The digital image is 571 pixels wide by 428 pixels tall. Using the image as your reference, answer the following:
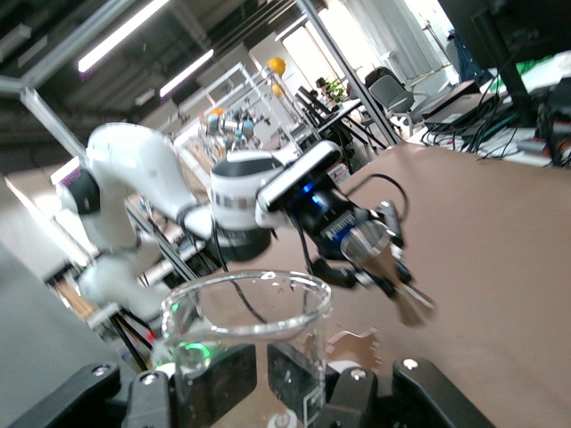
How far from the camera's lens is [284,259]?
4.127 feet

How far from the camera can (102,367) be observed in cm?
10.1

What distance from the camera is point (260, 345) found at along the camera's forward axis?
0.094 meters

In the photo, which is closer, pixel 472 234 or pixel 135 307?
pixel 472 234

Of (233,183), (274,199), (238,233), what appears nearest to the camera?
(274,199)

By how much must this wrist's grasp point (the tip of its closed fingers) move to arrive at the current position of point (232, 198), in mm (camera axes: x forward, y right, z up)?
(322, -66, 84)

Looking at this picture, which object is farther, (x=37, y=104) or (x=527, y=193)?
(x=37, y=104)

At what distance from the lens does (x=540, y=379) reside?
1.318ft

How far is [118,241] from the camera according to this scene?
83.0cm

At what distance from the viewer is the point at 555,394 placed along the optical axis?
1.247 ft

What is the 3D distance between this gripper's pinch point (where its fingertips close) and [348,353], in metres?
0.531

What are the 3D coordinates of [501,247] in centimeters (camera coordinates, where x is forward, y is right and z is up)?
(61.6, 38.6, -5.8)

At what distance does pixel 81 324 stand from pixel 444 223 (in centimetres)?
181.2

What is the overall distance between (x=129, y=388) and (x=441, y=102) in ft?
5.311

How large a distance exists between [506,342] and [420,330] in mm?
137

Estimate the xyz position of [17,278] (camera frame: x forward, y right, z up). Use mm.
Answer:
(1597, -1261, -296)

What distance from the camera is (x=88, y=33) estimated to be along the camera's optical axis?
1.367m

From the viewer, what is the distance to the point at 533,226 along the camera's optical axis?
60.9cm

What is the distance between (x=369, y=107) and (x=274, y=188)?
1.239m

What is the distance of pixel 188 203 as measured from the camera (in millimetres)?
608

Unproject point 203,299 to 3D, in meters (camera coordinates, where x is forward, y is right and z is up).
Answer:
(0.128, -0.031, -0.031)

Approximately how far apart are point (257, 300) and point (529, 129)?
1.038 metres

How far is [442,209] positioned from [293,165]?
23.10 inches

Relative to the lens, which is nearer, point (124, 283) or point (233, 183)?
point (233, 183)

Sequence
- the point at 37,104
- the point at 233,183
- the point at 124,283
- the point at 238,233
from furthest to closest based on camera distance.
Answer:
1. the point at 37,104
2. the point at 124,283
3. the point at 238,233
4. the point at 233,183

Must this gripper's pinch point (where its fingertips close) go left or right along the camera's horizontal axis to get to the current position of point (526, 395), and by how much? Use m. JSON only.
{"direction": "right", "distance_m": 0.288}

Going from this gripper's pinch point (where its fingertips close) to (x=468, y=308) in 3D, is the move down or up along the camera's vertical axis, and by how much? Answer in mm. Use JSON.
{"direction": "down", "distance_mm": 90}
